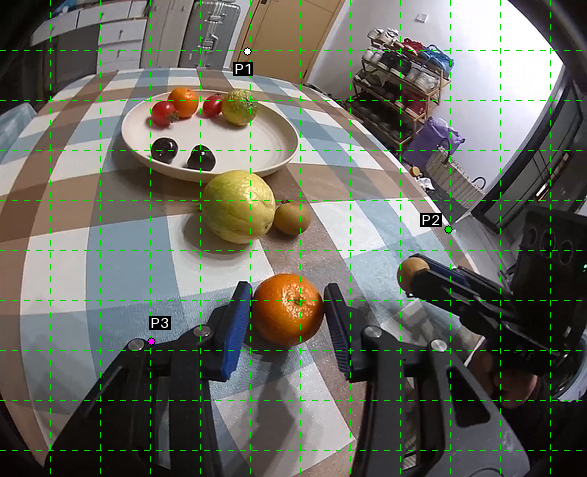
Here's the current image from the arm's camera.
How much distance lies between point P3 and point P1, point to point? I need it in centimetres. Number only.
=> 255.8
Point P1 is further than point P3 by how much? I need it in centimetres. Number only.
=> 167.5
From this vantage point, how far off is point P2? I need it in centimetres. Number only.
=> 32.5
